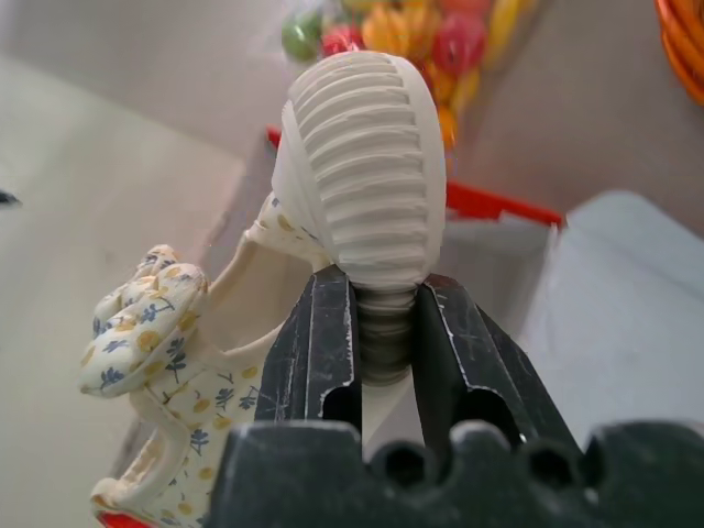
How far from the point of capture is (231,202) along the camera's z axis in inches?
11.76

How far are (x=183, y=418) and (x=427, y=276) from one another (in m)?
0.099

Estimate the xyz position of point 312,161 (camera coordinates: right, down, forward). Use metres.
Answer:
(-0.007, -0.019, 0.082)

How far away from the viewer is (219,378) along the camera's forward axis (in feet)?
0.441

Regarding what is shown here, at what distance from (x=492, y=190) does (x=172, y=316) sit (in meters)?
0.196

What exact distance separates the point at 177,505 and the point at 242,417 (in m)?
0.043

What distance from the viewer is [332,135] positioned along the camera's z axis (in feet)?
0.263

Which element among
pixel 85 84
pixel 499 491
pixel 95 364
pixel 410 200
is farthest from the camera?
pixel 85 84

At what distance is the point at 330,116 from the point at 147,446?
12.9 centimetres

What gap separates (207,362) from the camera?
0.428ft

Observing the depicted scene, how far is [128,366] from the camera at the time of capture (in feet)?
0.372

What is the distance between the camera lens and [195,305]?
120 mm

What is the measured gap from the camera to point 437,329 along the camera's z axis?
7.0 cm

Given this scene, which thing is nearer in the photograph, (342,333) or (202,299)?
(342,333)

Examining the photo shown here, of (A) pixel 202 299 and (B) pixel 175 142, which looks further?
(B) pixel 175 142

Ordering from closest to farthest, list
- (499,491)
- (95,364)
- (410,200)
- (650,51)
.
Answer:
(499,491) → (410,200) → (95,364) → (650,51)

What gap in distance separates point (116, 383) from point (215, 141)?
23.6 centimetres

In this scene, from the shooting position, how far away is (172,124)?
12.83 inches

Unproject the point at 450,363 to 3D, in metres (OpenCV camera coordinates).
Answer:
(0.015, 0.015, 0.065)

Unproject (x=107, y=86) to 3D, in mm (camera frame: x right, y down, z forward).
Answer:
(-195, -141, 346)

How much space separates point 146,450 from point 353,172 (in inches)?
5.02

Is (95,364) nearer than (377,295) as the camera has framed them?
No

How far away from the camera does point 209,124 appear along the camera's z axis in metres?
0.319
